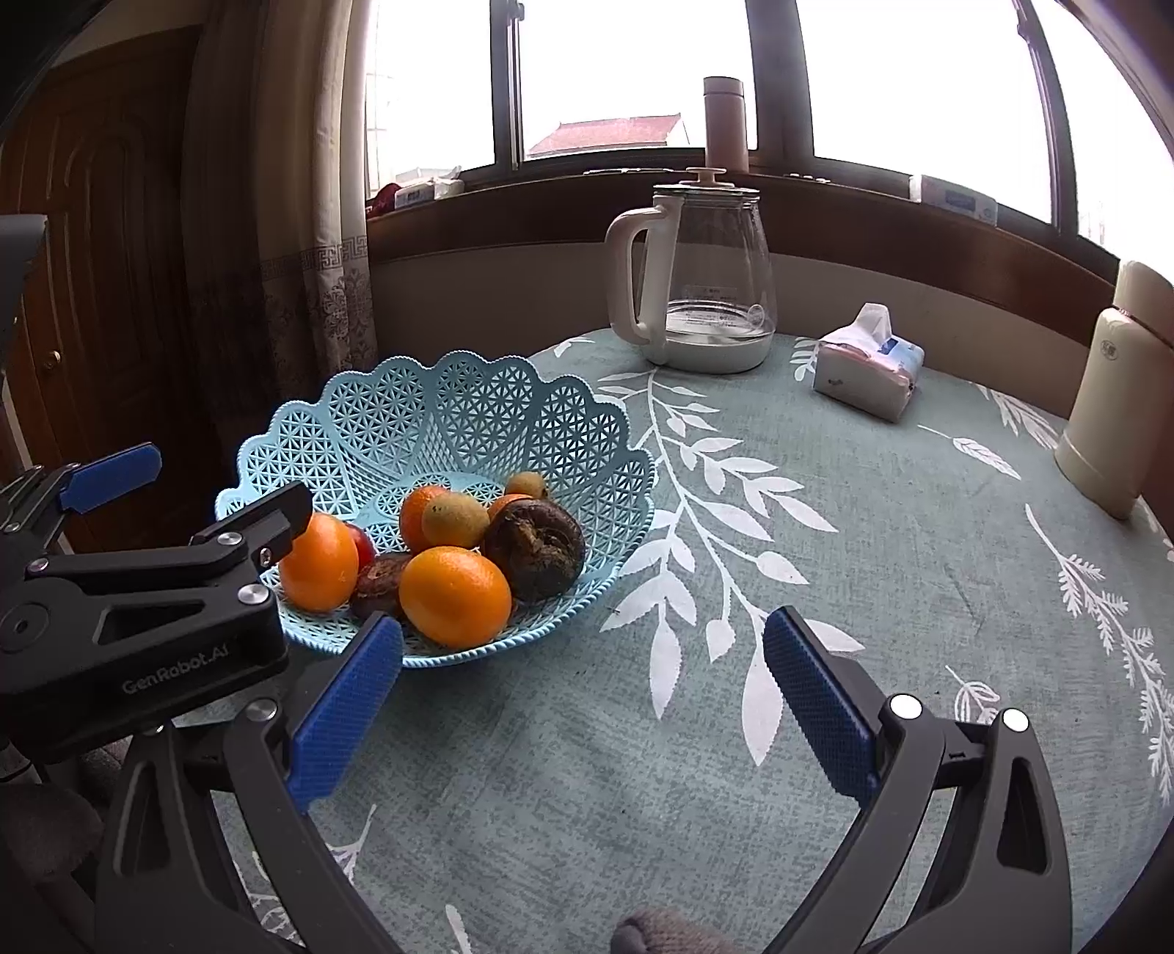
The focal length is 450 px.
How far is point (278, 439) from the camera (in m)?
0.216
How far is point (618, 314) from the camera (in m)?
0.400
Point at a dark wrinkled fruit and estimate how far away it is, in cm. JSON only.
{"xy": [536, 544], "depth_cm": 17.2}
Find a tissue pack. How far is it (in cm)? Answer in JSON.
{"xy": [870, 369], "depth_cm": 33.2}
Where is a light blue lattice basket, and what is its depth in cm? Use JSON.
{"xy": [467, 422], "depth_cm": 28.9}
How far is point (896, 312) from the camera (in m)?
0.483
